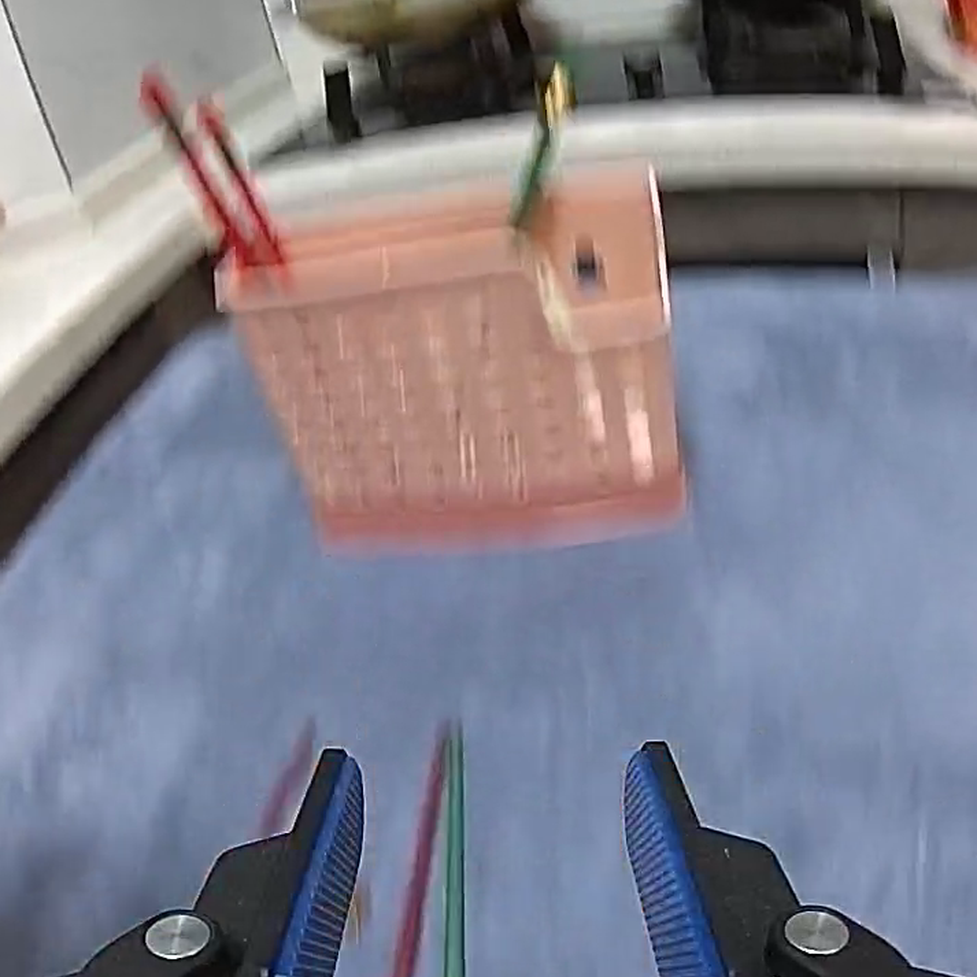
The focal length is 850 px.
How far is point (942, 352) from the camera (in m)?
0.440
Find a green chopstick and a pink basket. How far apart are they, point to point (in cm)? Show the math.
Green chopstick: at (454, 772), depth ≈ 31.7 cm
Pink basket: at (461, 376), depth ≈ 34.4 cm
Offset in the image plane ≈ 15.6 cm
Depth offset = 34.4 − 31.7 = 2.7 cm
Distance = √(offset in the image plane² + depth offset²) = √(15.6² + 2.7²) = 15.8 cm
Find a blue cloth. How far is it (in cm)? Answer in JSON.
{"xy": [948, 636], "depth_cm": 30.9}
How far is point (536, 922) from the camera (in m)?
0.267
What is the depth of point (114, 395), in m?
0.681
